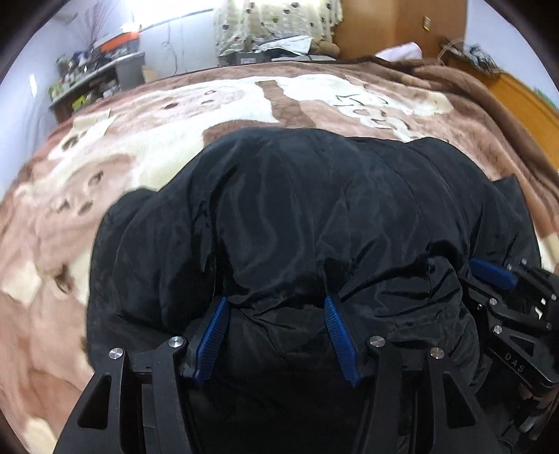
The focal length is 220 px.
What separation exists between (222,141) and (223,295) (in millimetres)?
94

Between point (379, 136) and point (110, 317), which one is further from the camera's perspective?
point (379, 136)

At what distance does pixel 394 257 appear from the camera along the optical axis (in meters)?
0.103

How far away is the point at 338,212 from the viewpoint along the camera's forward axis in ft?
0.363

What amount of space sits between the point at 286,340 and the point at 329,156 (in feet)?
0.358

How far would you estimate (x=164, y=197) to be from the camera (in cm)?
11.0

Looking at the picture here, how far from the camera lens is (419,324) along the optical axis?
0.099m

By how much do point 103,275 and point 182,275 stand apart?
6.8 cm

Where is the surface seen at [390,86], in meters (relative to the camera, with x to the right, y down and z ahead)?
(0.413, -0.570, 0.540)

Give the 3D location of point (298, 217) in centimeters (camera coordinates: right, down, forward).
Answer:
(1.1, -1.4, 11.0)

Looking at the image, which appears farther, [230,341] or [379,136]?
[379,136]

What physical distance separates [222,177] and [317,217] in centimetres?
5.7

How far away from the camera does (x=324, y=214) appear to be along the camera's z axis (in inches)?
4.35

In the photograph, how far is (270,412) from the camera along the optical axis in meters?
0.082

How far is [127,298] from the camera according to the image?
0.095m

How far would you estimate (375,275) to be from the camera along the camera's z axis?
4.10 inches

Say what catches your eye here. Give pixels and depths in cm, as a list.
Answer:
- brown-and-cream blanket (146, 140): 31.0 cm
- black padded coat (314, 209): 11.1 cm

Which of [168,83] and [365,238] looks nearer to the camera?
[365,238]
